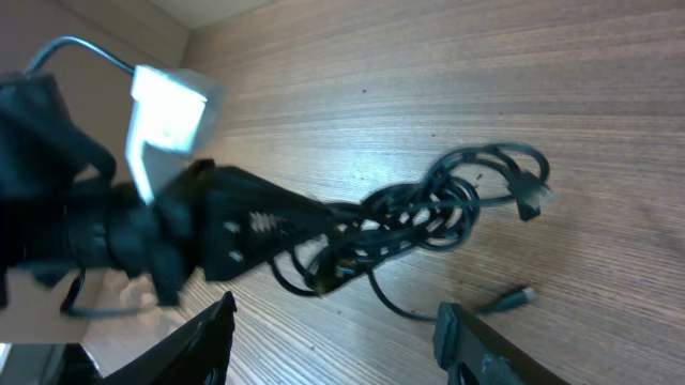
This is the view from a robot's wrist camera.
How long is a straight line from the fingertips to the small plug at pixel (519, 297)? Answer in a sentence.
The small plug at pixel (519, 297) is located 9.9 inches from the end effector's fingertips.
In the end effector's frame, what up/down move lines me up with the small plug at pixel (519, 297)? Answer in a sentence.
In gripper coordinates, the vertical correction needed to align with the small plug at pixel (519, 297) is 5.1 inches down.
